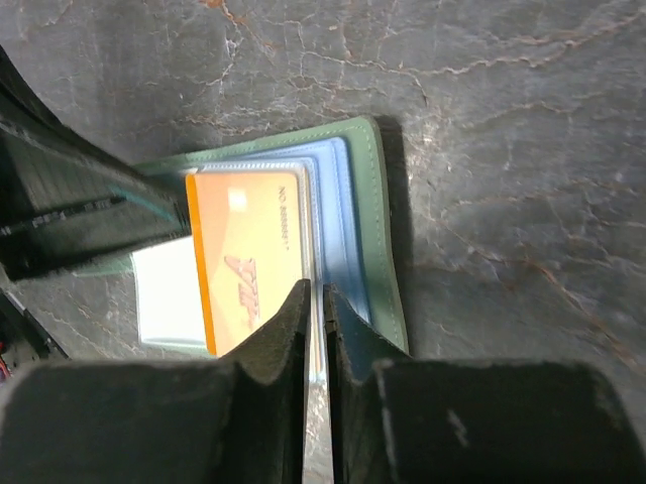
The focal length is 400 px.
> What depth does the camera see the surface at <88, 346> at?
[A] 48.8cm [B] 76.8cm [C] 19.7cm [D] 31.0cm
D
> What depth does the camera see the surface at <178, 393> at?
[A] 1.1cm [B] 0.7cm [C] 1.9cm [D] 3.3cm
D
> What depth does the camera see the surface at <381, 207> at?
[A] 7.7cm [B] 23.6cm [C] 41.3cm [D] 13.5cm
D
